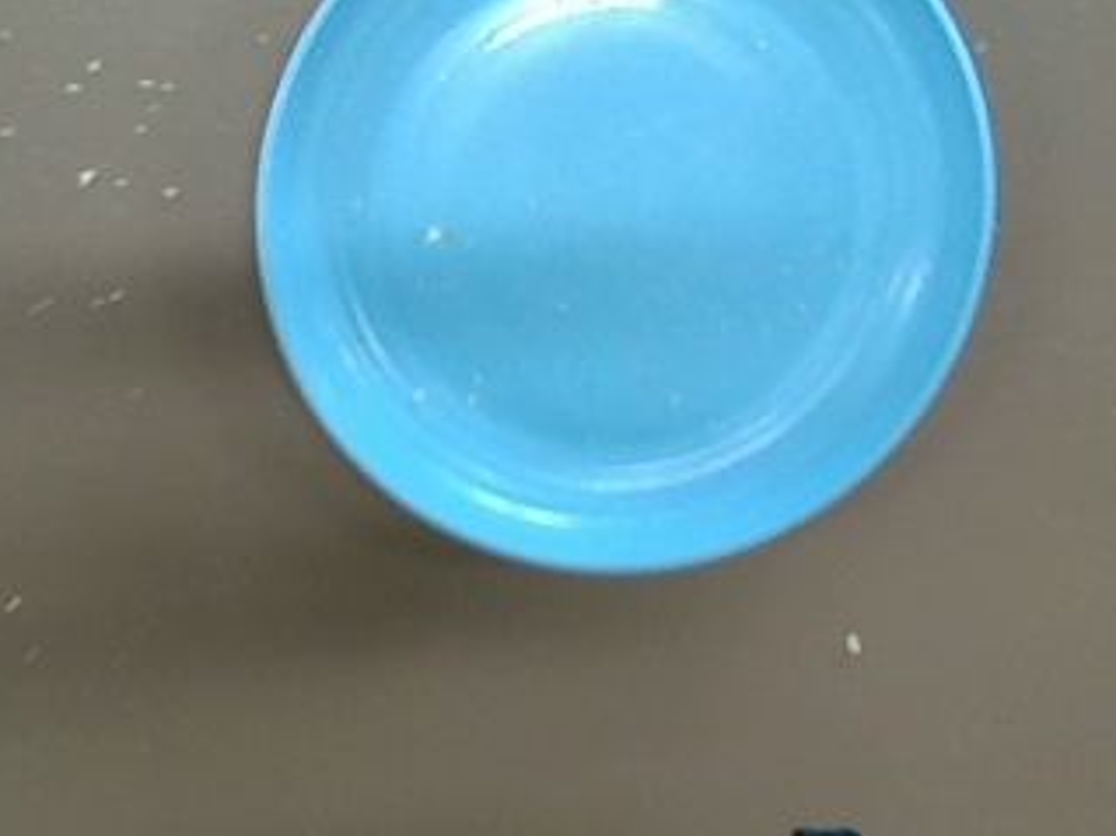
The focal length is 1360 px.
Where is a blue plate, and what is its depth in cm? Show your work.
Pixel: (624, 194)
Edges: (257, 202), (995, 202)
Size in pixels = 995 - 257 = 738 px
Actual size ~ 19.9 cm
Depth = focal length * actual size / size in pixels = 1360 * 19.9 / 738 = 36.7 cm
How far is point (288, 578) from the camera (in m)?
0.403
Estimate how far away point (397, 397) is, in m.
0.381
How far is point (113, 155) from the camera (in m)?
0.368
